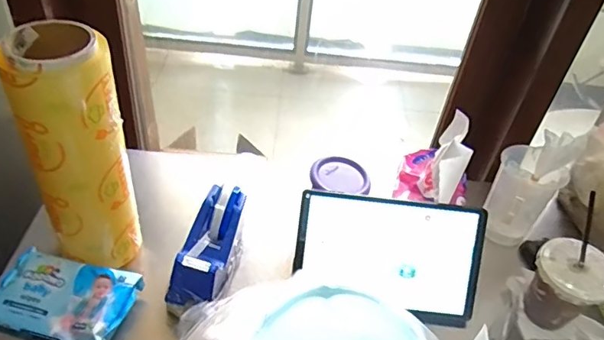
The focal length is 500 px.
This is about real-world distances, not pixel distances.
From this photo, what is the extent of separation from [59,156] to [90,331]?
0.208m

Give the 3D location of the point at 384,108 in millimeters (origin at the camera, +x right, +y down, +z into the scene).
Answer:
(403, -303, 2473)

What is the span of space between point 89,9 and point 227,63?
185.4 centimetres

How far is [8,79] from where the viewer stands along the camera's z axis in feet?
1.572

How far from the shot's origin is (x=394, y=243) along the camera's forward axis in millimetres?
656

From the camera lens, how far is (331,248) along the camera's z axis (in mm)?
652

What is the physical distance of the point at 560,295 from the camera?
61.6 centimetres

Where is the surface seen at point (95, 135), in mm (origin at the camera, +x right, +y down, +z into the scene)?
(-222, -37, 536)

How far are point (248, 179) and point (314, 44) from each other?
5.516 ft

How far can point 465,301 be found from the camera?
0.660 metres

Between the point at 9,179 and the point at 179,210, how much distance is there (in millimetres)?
419

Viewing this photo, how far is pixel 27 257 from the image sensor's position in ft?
2.130

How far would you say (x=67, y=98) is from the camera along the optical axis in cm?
49.2

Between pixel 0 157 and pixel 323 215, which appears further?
pixel 0 157

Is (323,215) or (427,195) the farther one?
(427,195)

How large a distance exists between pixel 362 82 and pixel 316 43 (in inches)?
12.85

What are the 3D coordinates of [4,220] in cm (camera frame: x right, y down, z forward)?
(-62.2, 10.6, 103.6)

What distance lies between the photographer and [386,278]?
2.170ft

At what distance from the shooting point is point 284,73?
2.642 m

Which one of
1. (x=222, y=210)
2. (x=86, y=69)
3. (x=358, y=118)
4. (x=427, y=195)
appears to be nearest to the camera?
(x=86, y=69)

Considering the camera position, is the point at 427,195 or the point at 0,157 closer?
the point at 427,195

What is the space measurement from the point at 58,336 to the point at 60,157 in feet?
0.717

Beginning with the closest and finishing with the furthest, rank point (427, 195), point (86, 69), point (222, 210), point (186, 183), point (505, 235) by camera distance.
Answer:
point (86, 69)
point (222, 210)
point (427, 195)
point (505, 235)
point (186, 183)
